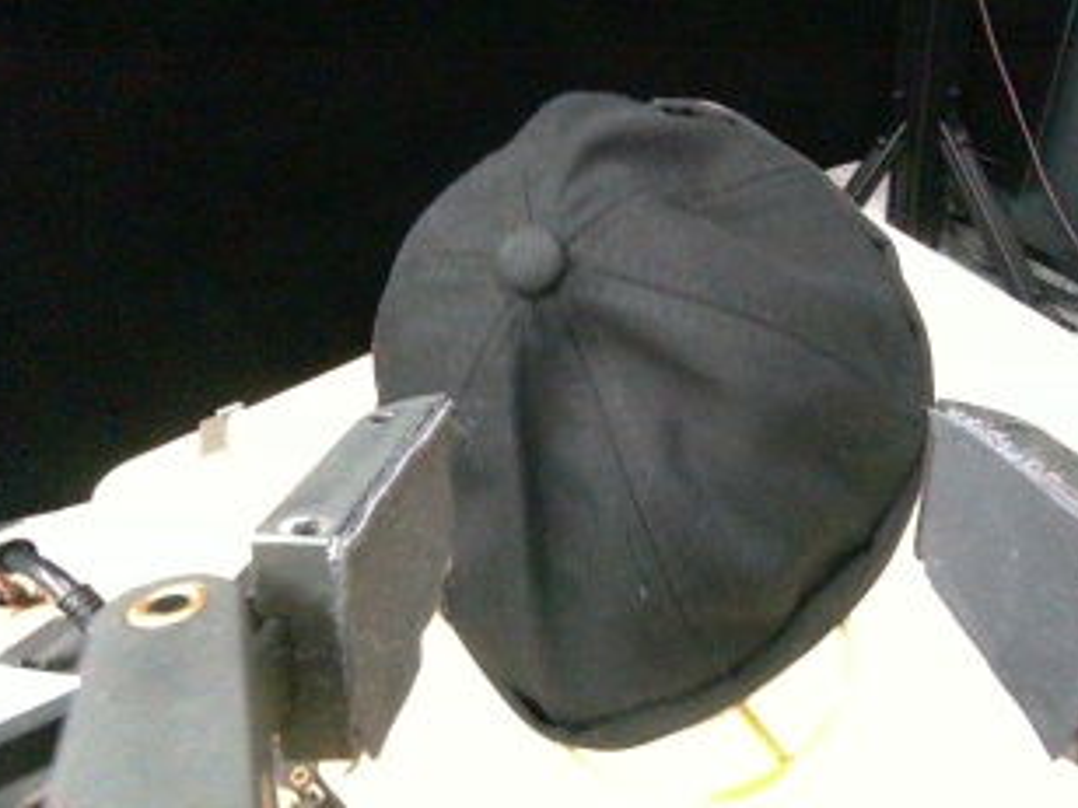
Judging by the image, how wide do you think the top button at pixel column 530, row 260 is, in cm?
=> That'd be about 1.6 cm.
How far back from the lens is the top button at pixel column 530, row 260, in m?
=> I'd say 0.175 m.
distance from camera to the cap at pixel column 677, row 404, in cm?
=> Its depth is about 17.7 cm.
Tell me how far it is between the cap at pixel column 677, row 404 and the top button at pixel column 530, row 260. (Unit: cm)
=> Best guess: 4.7 cm.
